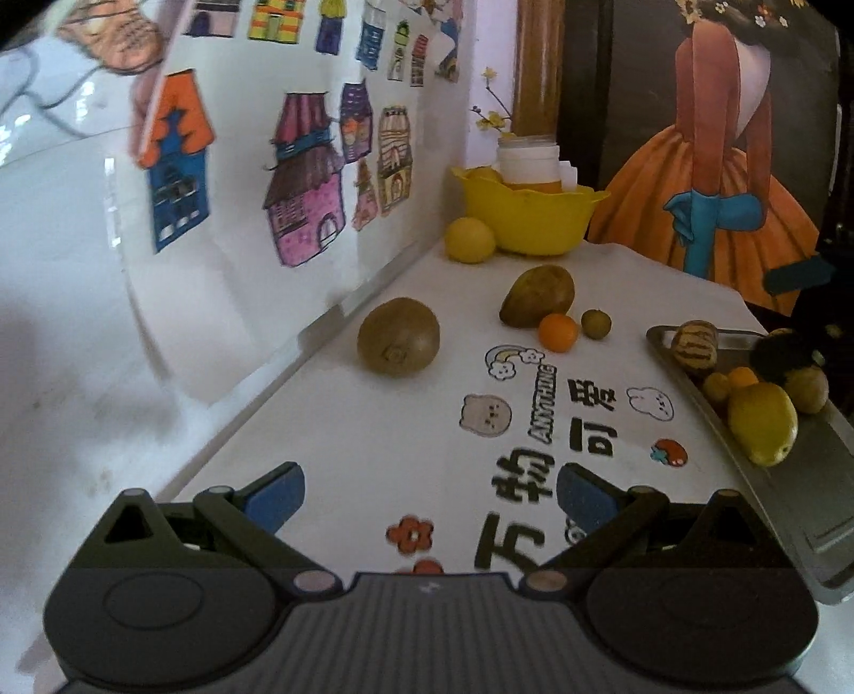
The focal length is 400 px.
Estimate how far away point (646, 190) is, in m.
0.702
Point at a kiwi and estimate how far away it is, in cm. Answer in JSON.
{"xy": [398, 336], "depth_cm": 25.2}
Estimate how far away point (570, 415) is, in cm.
25.4
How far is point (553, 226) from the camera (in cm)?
45.9
